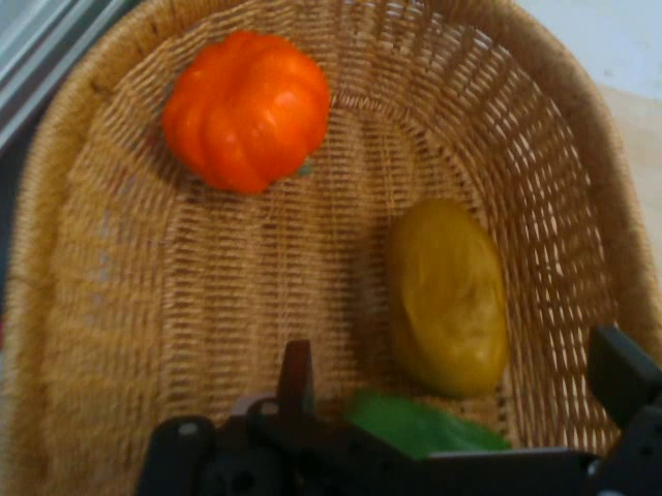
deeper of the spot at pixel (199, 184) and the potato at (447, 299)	the spot at pixel (199, 184)
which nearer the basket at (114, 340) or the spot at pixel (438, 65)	the basket at (114, 340)
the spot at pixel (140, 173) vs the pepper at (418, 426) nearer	the pepper at (418, 426)
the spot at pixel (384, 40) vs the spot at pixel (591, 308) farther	the spot at pixel (384, 40)
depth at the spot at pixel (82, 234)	29.1 centimeters
